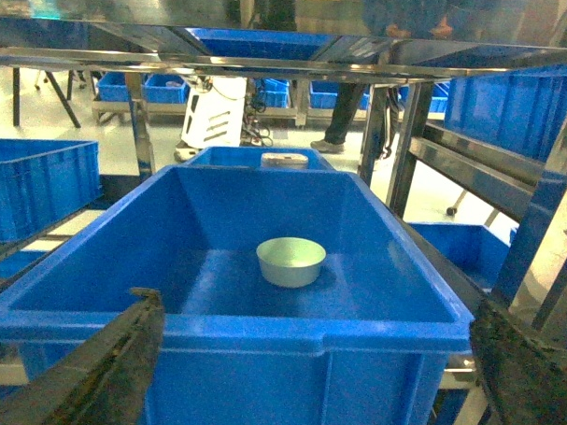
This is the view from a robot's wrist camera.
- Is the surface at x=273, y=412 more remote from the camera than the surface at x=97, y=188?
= Nope
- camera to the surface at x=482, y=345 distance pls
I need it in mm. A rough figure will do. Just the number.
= 93
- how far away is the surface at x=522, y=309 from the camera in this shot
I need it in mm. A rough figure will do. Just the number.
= 440
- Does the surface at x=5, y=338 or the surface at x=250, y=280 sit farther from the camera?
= surface at x=250, y=280
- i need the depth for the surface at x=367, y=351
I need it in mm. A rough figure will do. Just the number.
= 264
